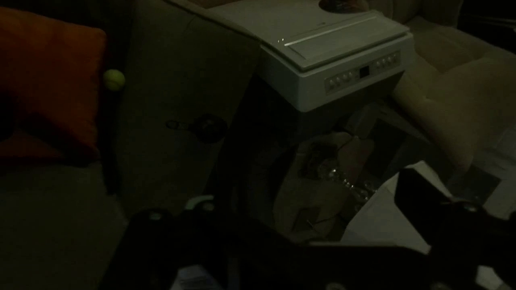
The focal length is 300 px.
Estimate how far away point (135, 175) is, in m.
0.86
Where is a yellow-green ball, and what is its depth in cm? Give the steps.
Position in the image: (113, 77)
Edges: (114, 69), (114, 91)
Span in the image = 91 - 69 = 22 px
Real span: about 6.2 cm
Depth = focal length * real span / span in the image = 300 * 6.2 / 22 = 84.5 cm
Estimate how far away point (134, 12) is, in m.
0.83
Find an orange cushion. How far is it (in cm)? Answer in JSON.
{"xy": [50, 48], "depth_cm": 68.9}
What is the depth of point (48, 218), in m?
0.71
